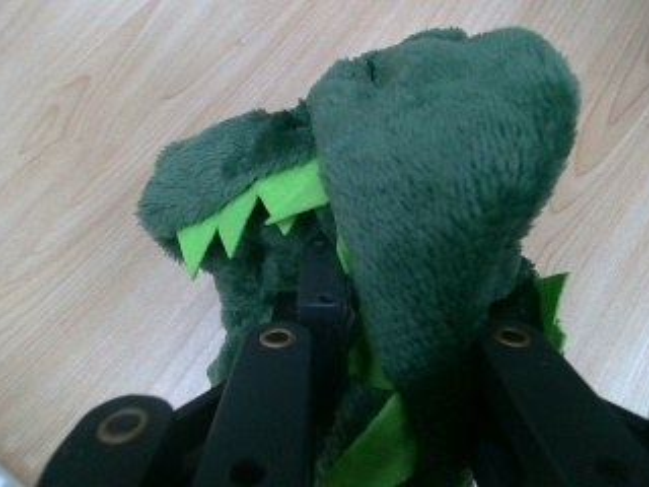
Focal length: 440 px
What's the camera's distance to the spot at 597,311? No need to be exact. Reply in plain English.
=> The depth at the spot at 597,311 is 24cm.
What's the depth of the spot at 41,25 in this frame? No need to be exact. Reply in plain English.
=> Judging by eye, the spot at 41,25 is 27cm from the camera.
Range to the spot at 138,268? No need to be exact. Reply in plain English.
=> The camera is separated from the spot at 138,268 by 24cm.
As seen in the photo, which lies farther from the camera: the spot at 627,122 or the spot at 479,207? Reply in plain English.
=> Out of the spot at 627,122 and the spot at 479,207, the one further from the camera is the spot at 627,122.
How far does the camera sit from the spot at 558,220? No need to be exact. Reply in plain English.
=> In this image, the depth of the spot at 558,220 is roughly 24cm.
